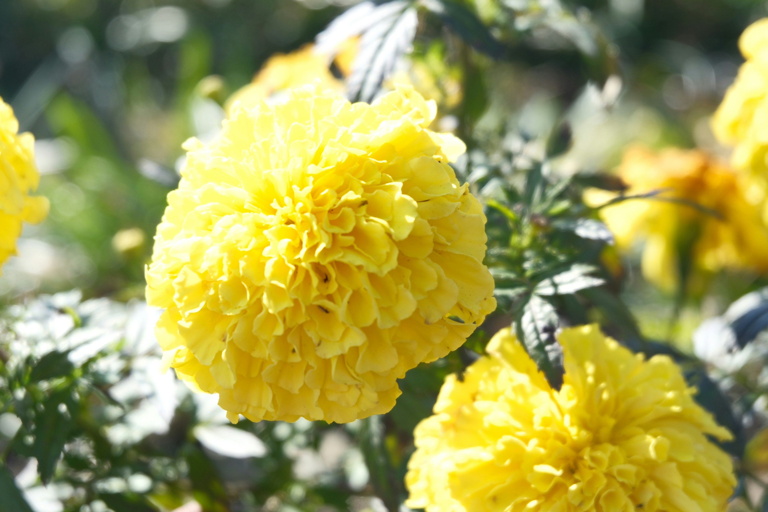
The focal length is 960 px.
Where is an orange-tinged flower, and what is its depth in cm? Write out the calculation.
Location: (295, 74)
Edges: (224, 107), (356, 51)
Size in pixels = sqrt((356 - 224)**2 + (107 - 51)**2) = 143 px
Real size ~ 4.1 cm
Depth = focal length * real size / size in pixels = 960 * 4.1 / 143 = 27.5 cm
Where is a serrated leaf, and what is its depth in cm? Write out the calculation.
Location: (541, 338)
Edges: (531, 295), (557, 389)
Size in pixels = sqrt((557 - 531)**2 + (389 - 295)**2) = 98 px
Real size ~ 1.9 cm
Depth = focal length * real size / size in pixels = 960 * 1.9 / 98 = 18.6 cm
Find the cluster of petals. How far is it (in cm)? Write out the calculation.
Location: (318, 258)
Edges: (180, 374), (453, 138)
Size in pixels = sqrt((453 - 180)**2 + (374 - 138)**2) = 361 px
Real size ~ 6.5 cm
Depth = focal length * real size / size in pixels = 960 * 6.5 / 361 = 17.3 cm
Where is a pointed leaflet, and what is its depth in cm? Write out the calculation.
Location: (382, 51)
Edges: (353, 100), (407, 4)
Size in pixels = sqrt((407 - 353)**2 + (100 - 4)**2) = 110 px
Real size ~ 2.5 cm
Depth = focal length * real size / size in pixels = 960 * 2.5 / 110 = 21.8 cm
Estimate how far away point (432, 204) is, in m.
0.173
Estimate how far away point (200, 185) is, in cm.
18.2
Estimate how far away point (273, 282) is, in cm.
16.8
